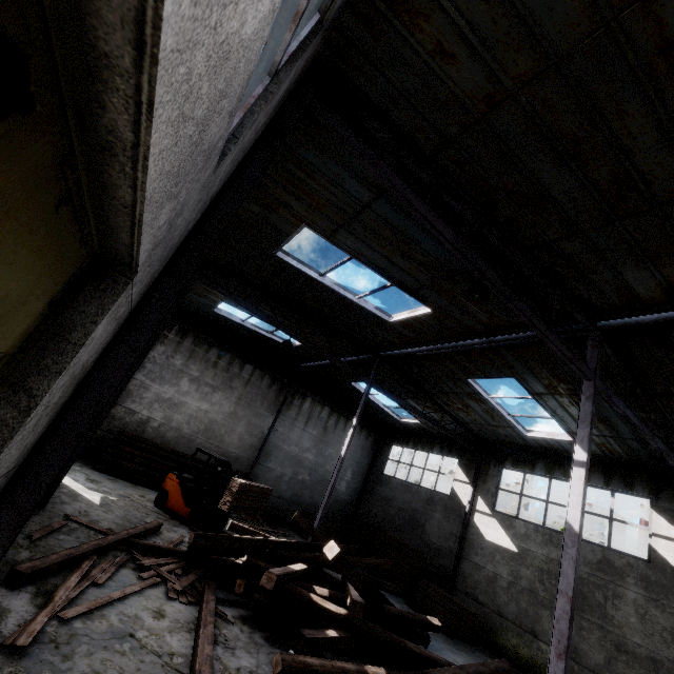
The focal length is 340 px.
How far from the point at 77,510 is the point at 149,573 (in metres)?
3.45

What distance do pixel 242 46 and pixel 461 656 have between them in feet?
50.6

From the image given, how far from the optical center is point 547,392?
11211 millimetres

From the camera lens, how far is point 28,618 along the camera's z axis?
4.74 metres

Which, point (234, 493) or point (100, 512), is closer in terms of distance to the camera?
point (100, 512)

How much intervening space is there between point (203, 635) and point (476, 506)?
14171 millimetres

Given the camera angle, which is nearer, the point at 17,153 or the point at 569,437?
the point at 17,153

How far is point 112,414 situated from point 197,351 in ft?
15.9

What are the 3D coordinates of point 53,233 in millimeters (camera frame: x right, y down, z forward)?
(-1111, -406, 1319)

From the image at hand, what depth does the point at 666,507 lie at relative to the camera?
11.2 metres

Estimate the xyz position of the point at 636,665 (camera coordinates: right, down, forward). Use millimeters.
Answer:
(8884, 9727, 9992)

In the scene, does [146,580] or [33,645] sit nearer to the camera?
[33,645]

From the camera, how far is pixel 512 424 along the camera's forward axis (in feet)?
47.3

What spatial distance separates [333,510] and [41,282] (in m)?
22.9

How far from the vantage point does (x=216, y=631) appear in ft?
20.9

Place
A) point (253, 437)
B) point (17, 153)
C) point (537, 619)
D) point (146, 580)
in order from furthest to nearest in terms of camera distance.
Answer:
1. point (253, 437)
2. point (537, 619)
3. point (146, 580)
4. point (17, 153)

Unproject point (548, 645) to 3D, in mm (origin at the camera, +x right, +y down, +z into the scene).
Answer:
(7338, 10705, 11711)

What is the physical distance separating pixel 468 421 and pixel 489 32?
50.7ft

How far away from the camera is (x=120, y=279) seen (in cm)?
205

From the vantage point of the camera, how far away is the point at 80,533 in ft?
25.8

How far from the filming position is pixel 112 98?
891 millimetres

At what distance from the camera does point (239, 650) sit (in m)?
6.11

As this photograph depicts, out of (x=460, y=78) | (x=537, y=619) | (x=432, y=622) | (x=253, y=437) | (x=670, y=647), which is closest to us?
(x=460, y=78)
